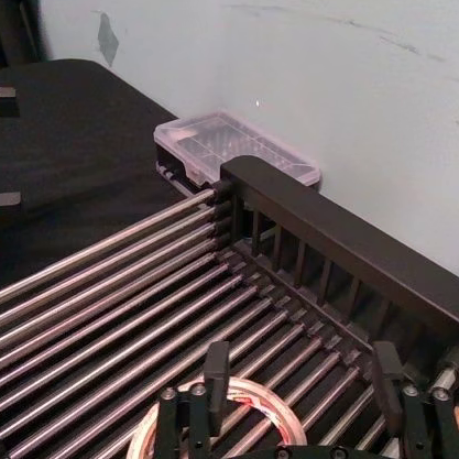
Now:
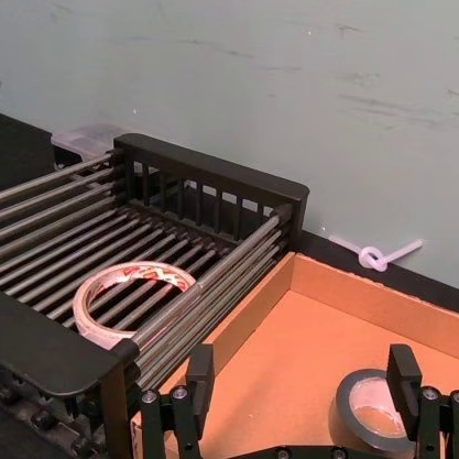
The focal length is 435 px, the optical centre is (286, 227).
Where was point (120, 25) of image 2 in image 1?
out of view
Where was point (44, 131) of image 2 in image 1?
[155, 104]
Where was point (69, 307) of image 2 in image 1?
[127, 443]
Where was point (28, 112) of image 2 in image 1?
[142, 80]
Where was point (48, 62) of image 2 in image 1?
[165, 26]
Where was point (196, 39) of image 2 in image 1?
[354, 19]
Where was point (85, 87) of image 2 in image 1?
[202, 63]
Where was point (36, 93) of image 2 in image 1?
[151, 60]
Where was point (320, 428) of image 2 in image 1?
out of view
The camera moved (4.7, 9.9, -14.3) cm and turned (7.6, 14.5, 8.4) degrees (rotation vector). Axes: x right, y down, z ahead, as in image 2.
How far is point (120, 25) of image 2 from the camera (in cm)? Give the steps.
Match in image 1: out of view, so can't triangulate
Estimated depth ≈ 52.3 cm
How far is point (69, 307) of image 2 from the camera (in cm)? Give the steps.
Match in image 1: (127, 443)
Lens distortion: small
Corrected for the turn = (127, 443) rotated by (-7.6, -14.5, -8.4) degrees = (12, 594)
Parallax in y = 594 - 307 = 287 px
Pixels from centre = 594 - 227 = 367 px
Depth = (focal length * move down - pixels from centre * move ahead) / parallax = (435 * 9.9 - 367 * (-14.3)) / 287 = (4306.5 - (-5248.1)) / 287 = 9554.6 / 287 = 33.3 cm
